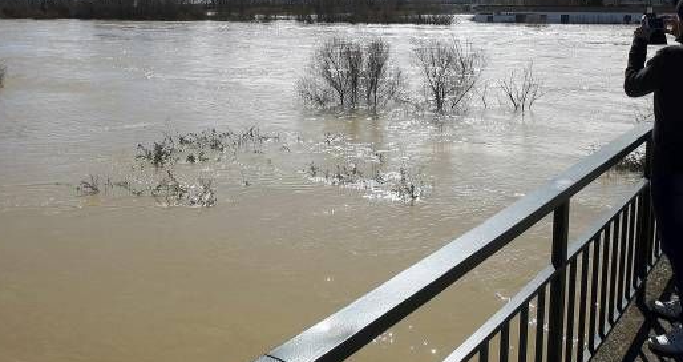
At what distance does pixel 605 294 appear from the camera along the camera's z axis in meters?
4.09

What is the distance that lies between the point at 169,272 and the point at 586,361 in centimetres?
700

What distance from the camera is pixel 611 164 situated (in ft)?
11.7

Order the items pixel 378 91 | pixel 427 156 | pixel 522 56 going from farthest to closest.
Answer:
pixel 522 56 → pixel 378 91 → pixel 427 156

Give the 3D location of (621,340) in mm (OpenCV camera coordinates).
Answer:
(1341, 761, 4078)

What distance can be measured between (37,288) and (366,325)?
8716mm

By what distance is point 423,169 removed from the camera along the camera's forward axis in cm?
1538

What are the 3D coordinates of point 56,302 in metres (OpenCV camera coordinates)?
(-3.18, 1.36, 9.14)

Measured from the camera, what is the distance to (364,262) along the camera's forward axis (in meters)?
10.4

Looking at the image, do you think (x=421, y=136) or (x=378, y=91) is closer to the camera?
(x=421, y=136)

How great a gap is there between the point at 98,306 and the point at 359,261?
322cm

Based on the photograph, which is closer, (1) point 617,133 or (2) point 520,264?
(2) point 520,264

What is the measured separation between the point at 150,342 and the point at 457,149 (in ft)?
34.3

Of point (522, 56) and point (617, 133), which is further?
point (522, 56)

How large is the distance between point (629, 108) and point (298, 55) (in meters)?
21.9

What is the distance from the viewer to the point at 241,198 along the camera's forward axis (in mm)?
13250

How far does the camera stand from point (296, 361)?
1518 millimetres

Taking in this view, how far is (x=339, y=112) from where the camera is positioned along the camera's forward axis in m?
22.6

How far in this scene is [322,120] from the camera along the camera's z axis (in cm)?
2138

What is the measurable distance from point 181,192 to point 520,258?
574cm

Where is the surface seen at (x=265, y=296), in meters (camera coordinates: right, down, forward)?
(-0.87, 1.30, 9.37)

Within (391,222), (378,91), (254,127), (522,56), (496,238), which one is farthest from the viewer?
(522,56)

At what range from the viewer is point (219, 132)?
19109 mm
